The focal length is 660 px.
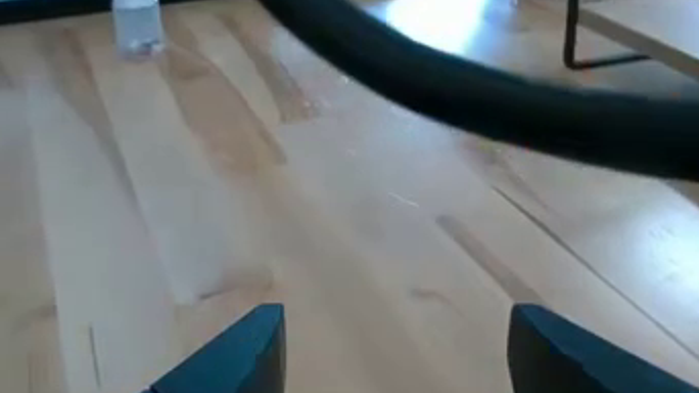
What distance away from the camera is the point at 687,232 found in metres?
0.334

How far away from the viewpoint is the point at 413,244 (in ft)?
1.060

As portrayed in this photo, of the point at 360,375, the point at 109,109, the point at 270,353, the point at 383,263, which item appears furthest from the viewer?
the point at 109,109

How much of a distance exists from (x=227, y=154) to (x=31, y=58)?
0.236 m

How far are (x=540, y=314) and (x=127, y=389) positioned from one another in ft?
0.622

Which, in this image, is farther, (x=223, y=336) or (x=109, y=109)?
(x=109, y=109)

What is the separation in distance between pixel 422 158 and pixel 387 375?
0.171 meters

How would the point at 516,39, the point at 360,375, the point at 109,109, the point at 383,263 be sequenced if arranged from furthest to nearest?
the point at 516,39, the point at 109,109, the point at 383,263, the point at 360,375

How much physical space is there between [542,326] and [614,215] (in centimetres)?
27.4

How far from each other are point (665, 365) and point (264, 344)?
22.4 centimetres

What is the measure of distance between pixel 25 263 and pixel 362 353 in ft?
0.547

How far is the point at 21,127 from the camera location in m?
0.428

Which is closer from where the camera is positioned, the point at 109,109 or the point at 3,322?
the point at 3,322

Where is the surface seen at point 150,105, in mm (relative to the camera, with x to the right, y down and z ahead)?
(-136, -61, 458)

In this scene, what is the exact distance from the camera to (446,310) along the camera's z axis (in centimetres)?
28.3

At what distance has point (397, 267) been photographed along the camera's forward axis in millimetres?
309

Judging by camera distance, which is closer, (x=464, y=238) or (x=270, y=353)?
(x=270, y=353)

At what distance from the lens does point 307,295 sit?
0.952 feet

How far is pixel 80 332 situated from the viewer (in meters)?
0.271

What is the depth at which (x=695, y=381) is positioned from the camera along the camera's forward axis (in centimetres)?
25.1

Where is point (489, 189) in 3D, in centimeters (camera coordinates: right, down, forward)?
(7.7, -0.3, 36.6)

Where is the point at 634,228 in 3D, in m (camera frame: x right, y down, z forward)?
(0.146, 0.016, 0.337)

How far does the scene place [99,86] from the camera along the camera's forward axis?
1.591ft
